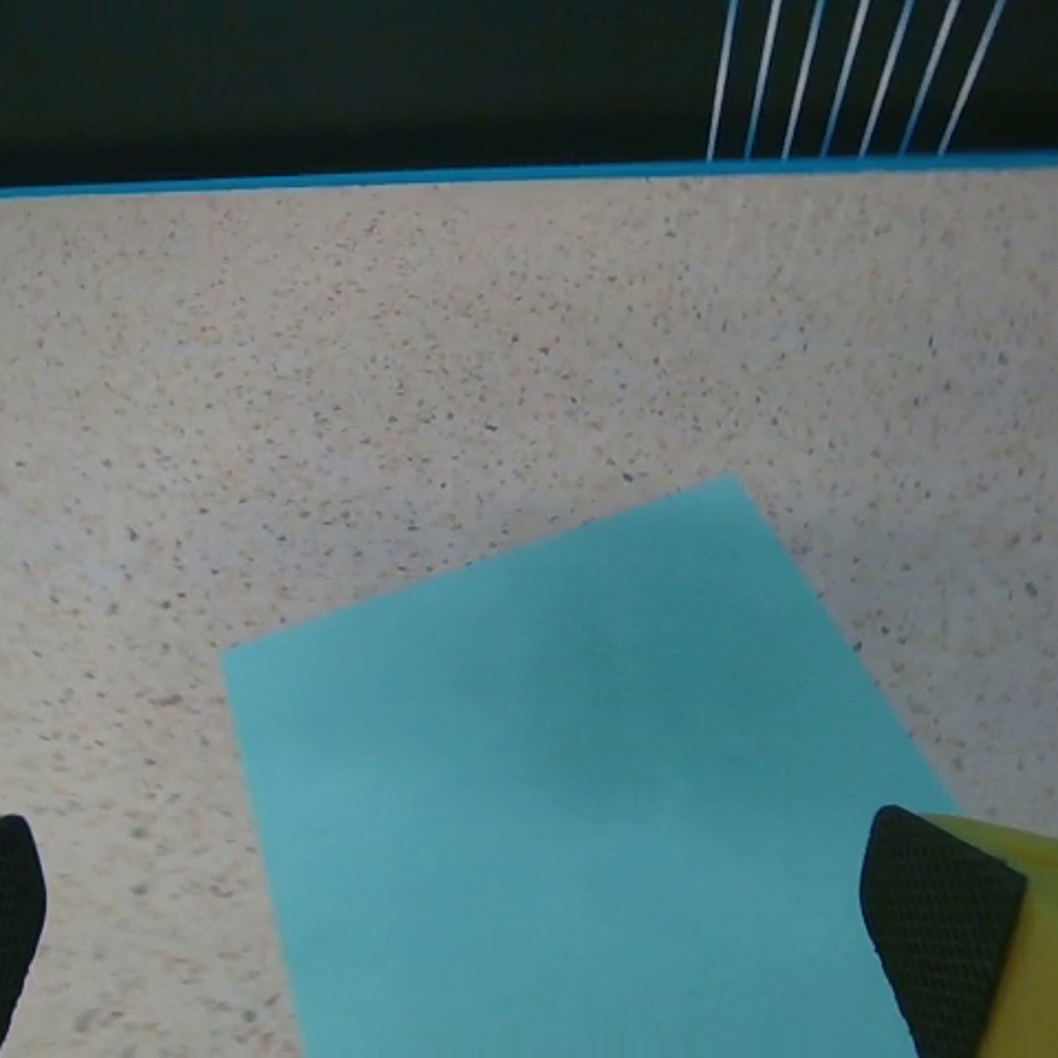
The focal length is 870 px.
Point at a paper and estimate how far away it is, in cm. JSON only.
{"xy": [567, 781], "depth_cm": 26.4}
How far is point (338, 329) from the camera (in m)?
0.38
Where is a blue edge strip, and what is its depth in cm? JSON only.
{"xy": [715, 166], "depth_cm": 42.7}
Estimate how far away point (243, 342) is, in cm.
38.6
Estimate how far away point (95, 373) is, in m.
0.39
